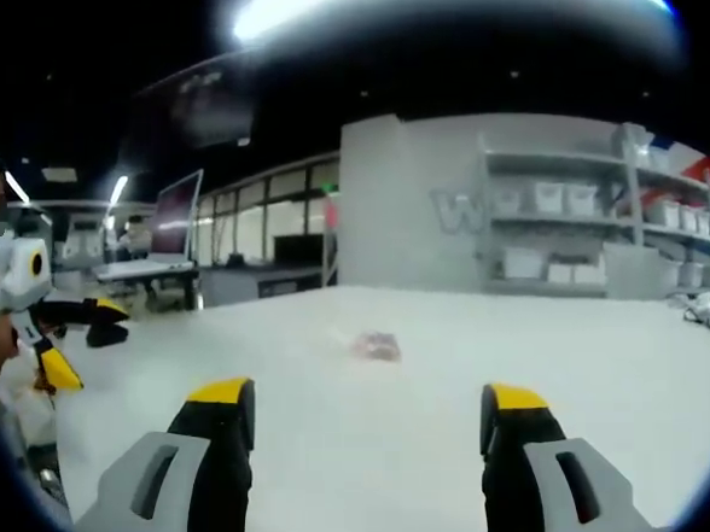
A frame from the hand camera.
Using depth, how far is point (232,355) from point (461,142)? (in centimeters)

about 335.6 cm

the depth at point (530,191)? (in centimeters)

about 195.6 cm

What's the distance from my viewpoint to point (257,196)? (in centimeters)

about 459.2 cm

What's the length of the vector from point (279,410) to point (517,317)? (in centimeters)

about 63.3 cm

